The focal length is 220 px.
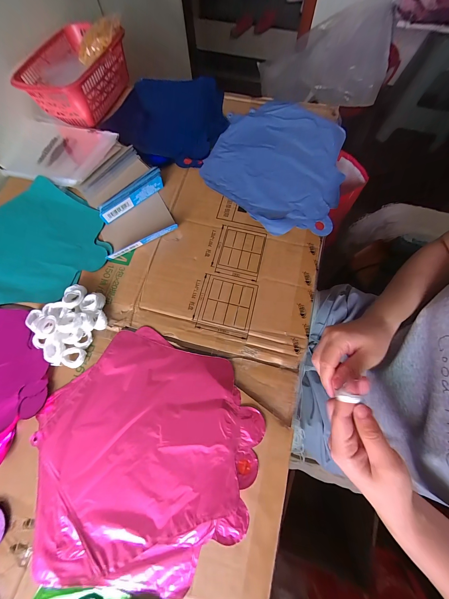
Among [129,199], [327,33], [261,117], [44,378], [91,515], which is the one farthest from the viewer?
[327,33]

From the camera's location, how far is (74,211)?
0.38 m

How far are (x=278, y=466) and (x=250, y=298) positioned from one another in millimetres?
208

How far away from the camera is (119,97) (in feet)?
1.58

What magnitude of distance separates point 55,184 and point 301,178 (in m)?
0.44

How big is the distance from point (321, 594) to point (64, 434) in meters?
0.86

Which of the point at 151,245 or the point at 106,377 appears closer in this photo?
the point at 106,377

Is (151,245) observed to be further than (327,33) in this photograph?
No

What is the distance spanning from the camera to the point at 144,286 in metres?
0.33

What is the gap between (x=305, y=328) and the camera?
12.45 inches

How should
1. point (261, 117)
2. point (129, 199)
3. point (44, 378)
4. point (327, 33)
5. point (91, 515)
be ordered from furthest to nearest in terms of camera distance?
point (327, 33) → point (261, 117) → point (129, 199) → point (44, 378) → point (91, 515)

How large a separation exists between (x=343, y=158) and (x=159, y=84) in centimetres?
53.6

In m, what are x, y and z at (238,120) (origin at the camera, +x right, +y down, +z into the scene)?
(0.028, -0.359, 0.451)

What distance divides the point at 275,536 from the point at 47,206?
22.51 inches

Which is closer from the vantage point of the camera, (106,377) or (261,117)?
(106,377)

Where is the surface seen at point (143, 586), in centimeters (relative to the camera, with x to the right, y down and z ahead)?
(-8.3, 29.4, 23.0)

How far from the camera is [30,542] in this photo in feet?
0.81

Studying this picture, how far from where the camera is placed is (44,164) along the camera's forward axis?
427mm

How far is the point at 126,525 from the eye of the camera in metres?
0.25

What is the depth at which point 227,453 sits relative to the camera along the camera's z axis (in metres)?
0.26

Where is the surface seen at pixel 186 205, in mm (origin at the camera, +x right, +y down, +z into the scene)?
(-64, -157, 375)

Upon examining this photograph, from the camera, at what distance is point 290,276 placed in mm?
341

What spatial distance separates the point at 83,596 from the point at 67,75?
82.0 centimetres
